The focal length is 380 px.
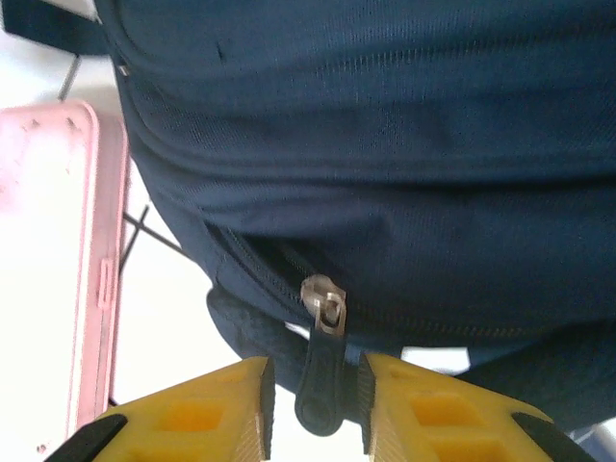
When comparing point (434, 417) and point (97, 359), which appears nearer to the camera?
point (434, 417)

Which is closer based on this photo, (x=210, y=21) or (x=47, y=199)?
(x=210, y=21)

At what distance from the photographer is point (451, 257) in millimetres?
96

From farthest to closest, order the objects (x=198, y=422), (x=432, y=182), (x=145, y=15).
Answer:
(x=145, y=15) > (x=432, y=182) > (x=198, y=422)

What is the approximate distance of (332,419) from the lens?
9.3 centimetres

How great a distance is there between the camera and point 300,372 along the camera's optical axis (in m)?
0.110

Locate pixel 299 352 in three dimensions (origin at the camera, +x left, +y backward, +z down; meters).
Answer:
(0.002, -0.112, 0.035)

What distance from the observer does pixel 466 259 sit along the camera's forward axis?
0.095 meters

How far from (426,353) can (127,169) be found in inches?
7.65

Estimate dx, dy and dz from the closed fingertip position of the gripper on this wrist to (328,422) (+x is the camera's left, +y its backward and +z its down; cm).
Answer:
(-0.3, -0.1, 1.2)

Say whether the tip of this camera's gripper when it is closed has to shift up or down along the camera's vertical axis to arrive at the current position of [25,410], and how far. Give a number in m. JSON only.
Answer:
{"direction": "down", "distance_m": 0.063}

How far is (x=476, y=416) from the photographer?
0.063 m

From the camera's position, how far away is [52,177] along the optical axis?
0.212 metres

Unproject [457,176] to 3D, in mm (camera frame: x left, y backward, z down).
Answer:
(-37, -93, -14)

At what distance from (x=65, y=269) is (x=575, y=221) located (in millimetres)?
234

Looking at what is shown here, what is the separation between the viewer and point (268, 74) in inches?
4.09

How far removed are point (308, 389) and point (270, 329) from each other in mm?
28

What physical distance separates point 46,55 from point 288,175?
251 mm

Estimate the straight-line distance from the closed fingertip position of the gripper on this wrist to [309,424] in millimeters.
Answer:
14

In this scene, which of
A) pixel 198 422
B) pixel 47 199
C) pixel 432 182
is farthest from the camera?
pixel 47 199

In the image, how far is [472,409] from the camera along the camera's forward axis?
0.065m

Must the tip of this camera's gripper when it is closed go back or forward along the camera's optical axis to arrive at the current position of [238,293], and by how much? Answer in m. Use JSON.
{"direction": "forward", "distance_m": 0.030}

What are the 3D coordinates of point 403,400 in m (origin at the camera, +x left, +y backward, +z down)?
(-0.017, -0.067, 0.029)

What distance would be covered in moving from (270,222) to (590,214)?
7.9cm

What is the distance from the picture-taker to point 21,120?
0.222 m

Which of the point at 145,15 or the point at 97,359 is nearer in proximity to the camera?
the point at 145,15
